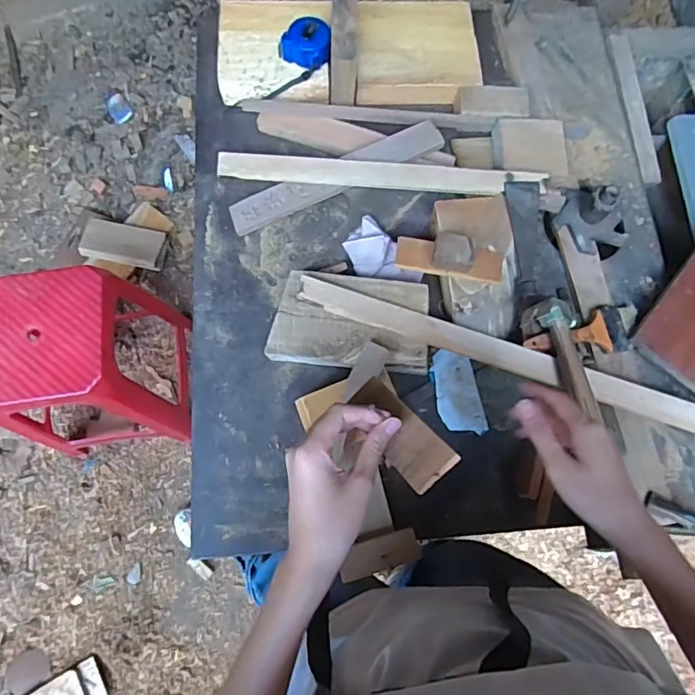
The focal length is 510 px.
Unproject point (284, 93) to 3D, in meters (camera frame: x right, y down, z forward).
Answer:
(-0.092, -0.370, 0.742)

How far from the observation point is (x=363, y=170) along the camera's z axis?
0.686 m

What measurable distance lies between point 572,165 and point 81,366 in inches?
35.42

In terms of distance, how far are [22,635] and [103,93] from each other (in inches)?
63.20

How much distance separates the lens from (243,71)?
0.735 m

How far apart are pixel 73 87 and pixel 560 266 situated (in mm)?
1761

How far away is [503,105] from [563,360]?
15.16 inches

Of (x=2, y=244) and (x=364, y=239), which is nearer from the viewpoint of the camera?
(x=364, y=239)

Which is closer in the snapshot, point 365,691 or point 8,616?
point 365,691

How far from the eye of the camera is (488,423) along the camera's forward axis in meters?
0.639

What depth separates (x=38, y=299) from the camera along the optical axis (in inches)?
38.91

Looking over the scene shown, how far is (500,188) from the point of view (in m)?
0.677

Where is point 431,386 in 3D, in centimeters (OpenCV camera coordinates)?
(10.8, 5.0, 65.1)

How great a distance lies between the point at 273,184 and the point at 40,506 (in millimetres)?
1132

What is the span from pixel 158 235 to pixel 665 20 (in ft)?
5.951

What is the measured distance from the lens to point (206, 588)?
125.2cm

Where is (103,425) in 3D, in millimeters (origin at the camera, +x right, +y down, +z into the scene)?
(-636, 203, 1326)

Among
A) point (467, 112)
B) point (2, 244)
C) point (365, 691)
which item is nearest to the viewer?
point (365, 691)

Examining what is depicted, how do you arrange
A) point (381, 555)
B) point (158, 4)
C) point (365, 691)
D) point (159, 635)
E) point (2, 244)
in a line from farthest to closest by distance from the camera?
point (158, 4) → point (2, 244) → point (159, 635) → point (381, 555) → point (365, 691)

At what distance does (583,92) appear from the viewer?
2.611 ft

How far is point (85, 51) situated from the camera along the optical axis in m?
1.752

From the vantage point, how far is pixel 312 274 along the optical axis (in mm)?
633

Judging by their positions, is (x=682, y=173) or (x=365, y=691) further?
(x=682, y=173)
